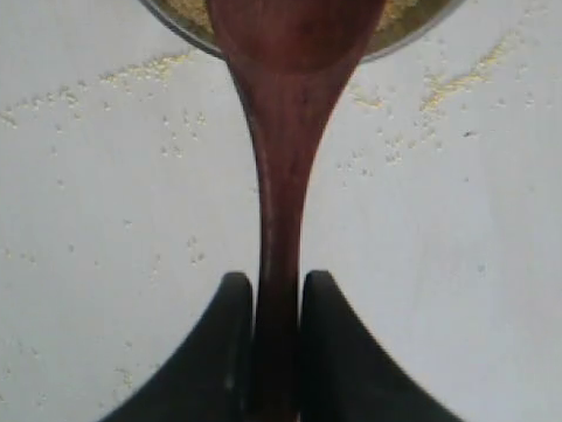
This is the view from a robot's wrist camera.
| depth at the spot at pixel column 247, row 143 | 26.2 cm |
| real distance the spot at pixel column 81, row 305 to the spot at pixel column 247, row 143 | 11.2 cm |
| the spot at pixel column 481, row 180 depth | 28.9 cm |
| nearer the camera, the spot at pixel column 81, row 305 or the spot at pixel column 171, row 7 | The spot at pixel column 171, row 7 |
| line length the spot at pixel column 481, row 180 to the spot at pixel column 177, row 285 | 16.0 cm |
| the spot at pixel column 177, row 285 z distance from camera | 28.5 cm |
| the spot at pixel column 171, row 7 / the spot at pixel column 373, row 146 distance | 12.5 cm |
